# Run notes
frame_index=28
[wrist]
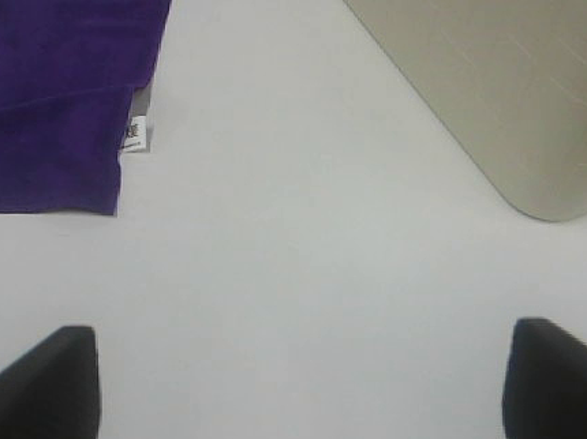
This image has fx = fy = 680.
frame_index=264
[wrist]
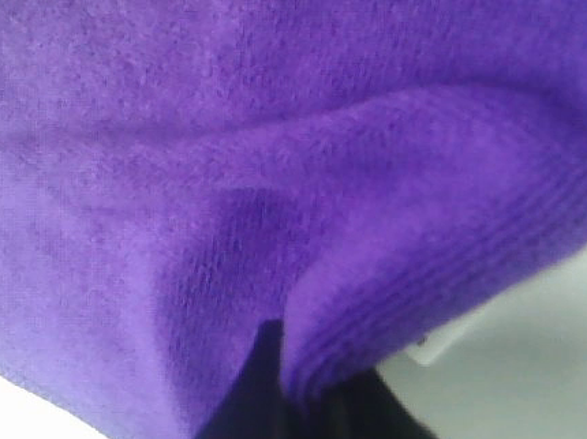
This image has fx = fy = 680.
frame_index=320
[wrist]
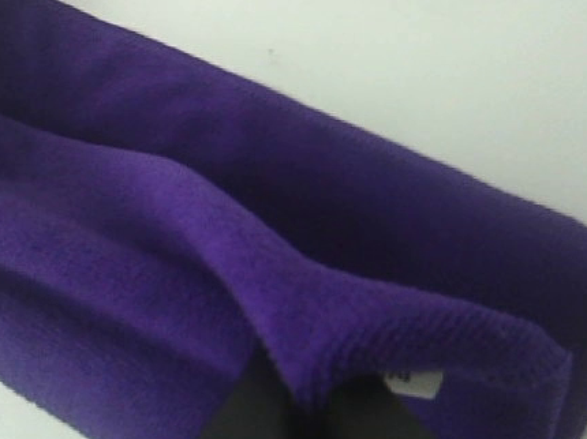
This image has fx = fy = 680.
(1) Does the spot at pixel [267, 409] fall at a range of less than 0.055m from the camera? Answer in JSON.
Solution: {"value": false}
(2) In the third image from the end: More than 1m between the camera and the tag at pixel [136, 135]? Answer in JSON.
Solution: {"value": false}
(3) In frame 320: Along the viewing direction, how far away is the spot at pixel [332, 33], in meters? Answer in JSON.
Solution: {"value_m": 0.243}
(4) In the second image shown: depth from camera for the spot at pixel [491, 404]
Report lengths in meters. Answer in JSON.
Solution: {"value_m": 0.107}
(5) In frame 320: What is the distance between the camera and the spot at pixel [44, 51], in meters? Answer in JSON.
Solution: {"value_m": 0.274}
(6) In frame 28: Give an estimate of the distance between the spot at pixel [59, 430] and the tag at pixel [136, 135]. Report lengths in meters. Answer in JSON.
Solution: {"value_m": 0.385}
